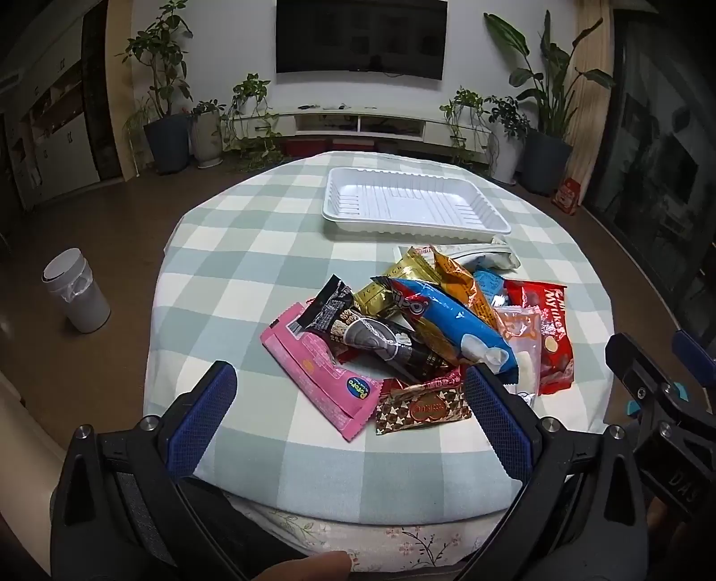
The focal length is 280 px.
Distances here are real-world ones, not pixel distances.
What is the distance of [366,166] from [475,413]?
57.5cm

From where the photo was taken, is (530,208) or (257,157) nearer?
(530,208)

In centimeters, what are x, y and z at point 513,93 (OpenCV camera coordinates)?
(142.4, -168.1, 164.9)

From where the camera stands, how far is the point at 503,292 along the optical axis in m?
0.24

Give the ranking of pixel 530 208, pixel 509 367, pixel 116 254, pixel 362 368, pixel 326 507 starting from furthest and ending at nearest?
pixel 116 254 → pixel 530 208 → pixel 362 368 → pixel 509 367 → pixel 326 507

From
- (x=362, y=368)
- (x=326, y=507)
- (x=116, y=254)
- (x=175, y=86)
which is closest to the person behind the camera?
(x=326, y=507)

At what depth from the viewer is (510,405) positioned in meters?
0.07

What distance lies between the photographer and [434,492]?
0.14 metres

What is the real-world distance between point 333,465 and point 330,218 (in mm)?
284

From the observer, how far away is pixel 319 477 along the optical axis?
0.16 meters

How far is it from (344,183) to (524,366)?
432 millimetres

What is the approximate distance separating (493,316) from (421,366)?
0.08 meters

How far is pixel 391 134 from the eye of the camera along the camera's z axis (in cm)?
191.1

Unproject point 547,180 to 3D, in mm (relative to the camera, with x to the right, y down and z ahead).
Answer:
(1681, -899, 1786)

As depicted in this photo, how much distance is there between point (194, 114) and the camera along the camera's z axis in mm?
1676

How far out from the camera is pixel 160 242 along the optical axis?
1.27 m

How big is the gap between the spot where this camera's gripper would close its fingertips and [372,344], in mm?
82

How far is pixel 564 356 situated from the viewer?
0.600 feet

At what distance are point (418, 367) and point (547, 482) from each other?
0.17 meters

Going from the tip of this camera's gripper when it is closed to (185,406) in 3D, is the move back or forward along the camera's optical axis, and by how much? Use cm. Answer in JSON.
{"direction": "back", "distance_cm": 6.0}

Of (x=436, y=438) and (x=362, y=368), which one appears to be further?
(x=362, y=368)

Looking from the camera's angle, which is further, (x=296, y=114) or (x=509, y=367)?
(x=296, y=114)

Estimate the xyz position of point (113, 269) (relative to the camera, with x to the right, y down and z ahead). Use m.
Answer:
(-1.309, -0.093, 1.111)

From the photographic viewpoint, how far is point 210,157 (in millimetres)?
1976

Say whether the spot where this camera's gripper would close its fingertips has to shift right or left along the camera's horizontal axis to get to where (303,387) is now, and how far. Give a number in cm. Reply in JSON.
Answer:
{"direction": "left", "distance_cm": 3.6}

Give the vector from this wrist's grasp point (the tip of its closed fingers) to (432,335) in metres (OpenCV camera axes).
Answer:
(0.063, 0.003, 0.071)

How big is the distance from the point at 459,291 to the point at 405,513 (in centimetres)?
18.8
